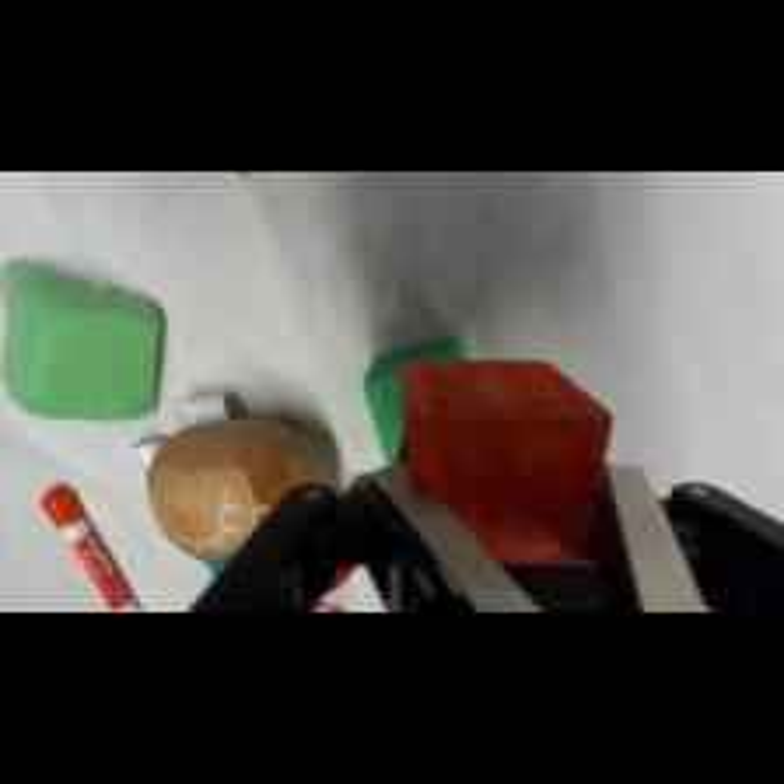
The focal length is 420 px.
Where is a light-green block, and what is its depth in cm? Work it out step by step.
Location: (75, 348)
Opposite edges: (84, 285), (84, 418)
Size in pixels = 418 − 285 = 133 px
Actual size ≈ 7.9 cm
Distance = focal length × actual size / size in pixels = 420 × 7.9 / 133 = 24.9 cm
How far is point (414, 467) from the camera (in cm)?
10.9
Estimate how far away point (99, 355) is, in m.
0.24
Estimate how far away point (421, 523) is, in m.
0.09
